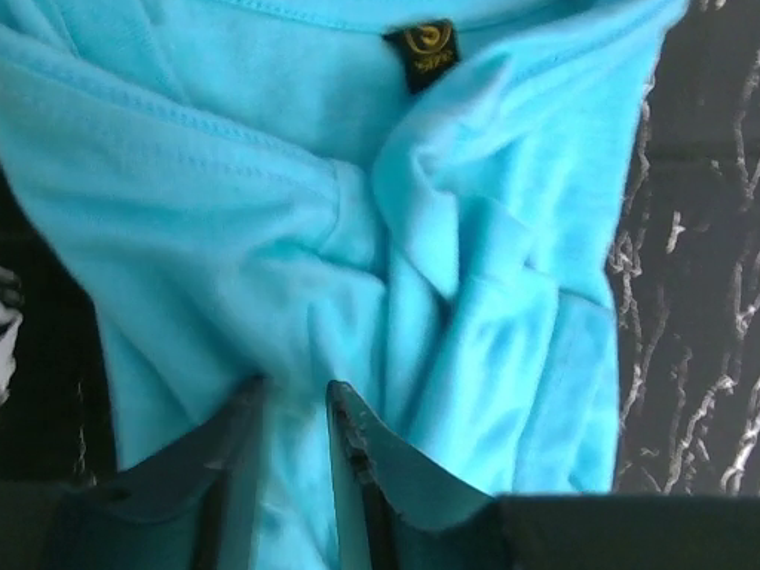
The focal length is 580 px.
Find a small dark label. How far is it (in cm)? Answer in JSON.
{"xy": [428, 49], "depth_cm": 14.9}
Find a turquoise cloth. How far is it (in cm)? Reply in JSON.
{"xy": [214, 141], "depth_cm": 11.9}
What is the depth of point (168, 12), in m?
0.122
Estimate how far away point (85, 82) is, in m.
0.107
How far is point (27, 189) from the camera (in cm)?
11.1
